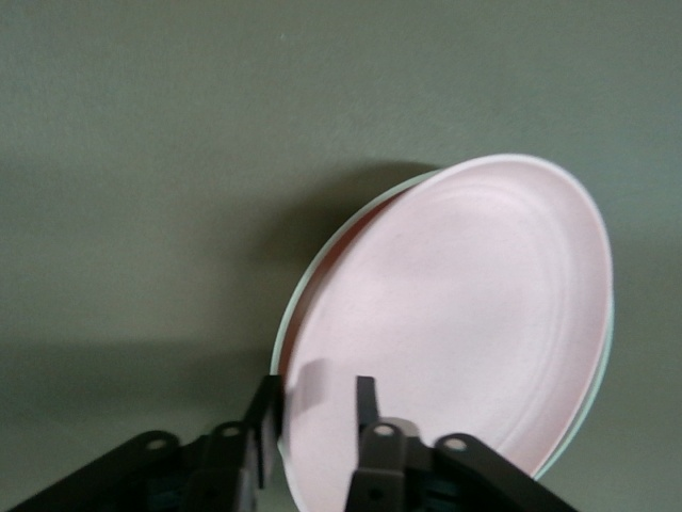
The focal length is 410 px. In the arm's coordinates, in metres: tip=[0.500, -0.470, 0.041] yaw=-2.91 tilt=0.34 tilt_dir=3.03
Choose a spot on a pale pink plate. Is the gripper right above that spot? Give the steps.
Pale pink plate: pixel (463, 292)
Spot straight below the gripper: (306, 392)
Offset right in the picture ≈ 0.083 m
Offset up in the picture ≈ 0.035 m
Picture right, in the arm's axes = (cos(yaw), sin(yaw)) = (cos(-2.91), sin(-2.91)) = (-0.973, -0.230)
Picture up, in the arm's axes = (-sin(yaw), cos(yaw)) = (0.230, -0.973)
Move = offset right × picture right + offset up × picture up = 0.083 × (-0.973, -0.230) + 0.035 × (0.230, -0.973) = (-0.073, -0.053) m
New position = tip + move = (0.500, -0.470) + (-0.073, -0.053) = (0.427, -0.523) m
Length of the move = √((-0.073)² + (-0.053)²) = 0.090 m
Lined up (within 0.02 m)? 0.090 ≥ 0.02, so no
